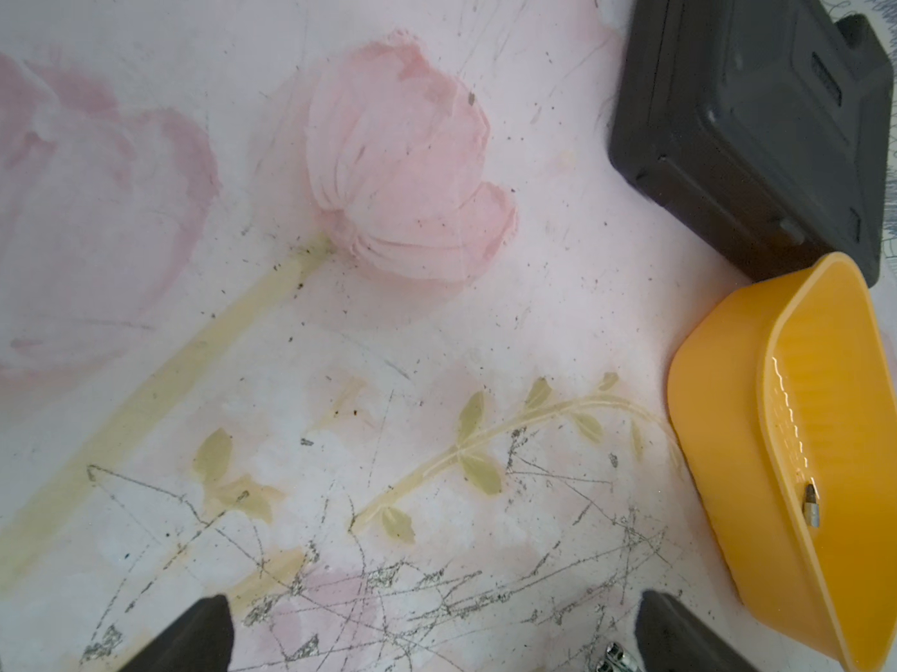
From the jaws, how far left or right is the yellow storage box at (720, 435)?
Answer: 16.7 cm to the right
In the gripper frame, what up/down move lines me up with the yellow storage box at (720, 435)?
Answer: 5.5 cm down
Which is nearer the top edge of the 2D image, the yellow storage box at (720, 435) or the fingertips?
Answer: the yellow storage box at (720, 435)
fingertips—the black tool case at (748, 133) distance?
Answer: ~27.4 cm
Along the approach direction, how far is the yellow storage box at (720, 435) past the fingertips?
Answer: ~14.9 cm
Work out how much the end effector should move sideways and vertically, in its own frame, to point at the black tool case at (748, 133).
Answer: 16.6 cm to the right / 9.2 cm up
